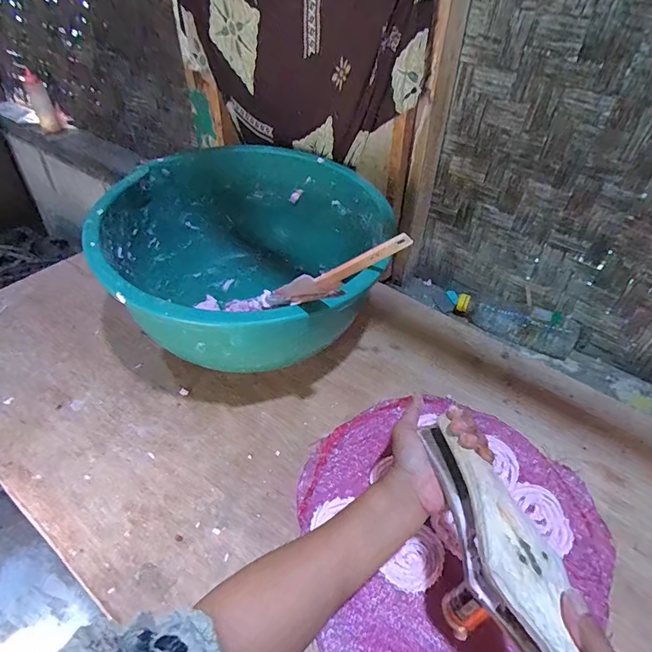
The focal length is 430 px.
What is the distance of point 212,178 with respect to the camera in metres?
0.840

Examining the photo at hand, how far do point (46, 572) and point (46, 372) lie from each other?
1045mm

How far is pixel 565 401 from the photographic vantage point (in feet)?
2.167

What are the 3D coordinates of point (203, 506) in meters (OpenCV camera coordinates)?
(-0.150, 0.221, 0.530)

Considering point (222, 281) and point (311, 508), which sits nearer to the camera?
point (311, 508)

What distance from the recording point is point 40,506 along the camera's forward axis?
0.522 meters

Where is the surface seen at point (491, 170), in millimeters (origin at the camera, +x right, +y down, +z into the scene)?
(298, -280, 787)

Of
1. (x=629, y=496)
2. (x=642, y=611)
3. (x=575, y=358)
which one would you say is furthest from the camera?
(x=575, y=358)

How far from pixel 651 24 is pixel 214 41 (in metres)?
0.680

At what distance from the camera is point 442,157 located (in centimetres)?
82.6

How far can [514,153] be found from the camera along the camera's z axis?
2.439 ft

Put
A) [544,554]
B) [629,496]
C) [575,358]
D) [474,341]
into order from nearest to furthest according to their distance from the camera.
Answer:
[544,554]
[629,496]
[474,341]
[575,358]

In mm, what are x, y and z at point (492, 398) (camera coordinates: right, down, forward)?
(252, 109, 656)

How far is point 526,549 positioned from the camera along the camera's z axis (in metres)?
0.348

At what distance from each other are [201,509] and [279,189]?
587 millimetres

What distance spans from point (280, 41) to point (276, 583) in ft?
2.656

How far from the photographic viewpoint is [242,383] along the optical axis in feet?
2.194

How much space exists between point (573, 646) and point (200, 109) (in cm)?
116.8

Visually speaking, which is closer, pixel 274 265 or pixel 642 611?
pixel 642 611

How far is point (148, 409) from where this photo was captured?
2.038ft

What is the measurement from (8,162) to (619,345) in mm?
2456

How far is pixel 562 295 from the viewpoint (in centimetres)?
82.3

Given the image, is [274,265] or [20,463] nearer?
[20,463]
